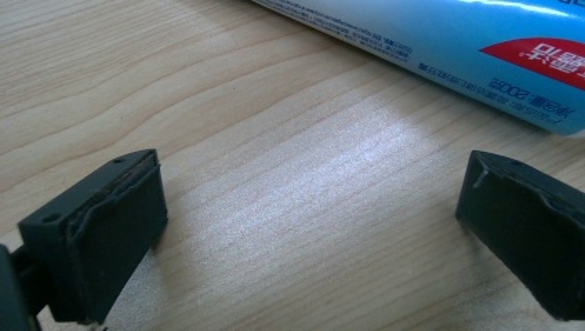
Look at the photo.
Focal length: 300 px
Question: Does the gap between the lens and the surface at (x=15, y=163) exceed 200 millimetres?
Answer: No

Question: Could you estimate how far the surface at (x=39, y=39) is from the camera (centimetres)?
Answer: 12.4 centimetres

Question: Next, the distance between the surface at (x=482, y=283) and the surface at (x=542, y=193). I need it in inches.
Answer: 1.7 inches

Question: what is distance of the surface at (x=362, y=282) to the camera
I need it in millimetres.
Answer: 91 millimetres

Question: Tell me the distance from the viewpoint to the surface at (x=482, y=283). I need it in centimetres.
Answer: 9.2 centimetres

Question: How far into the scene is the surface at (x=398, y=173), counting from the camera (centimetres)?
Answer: 10.5 centimetres

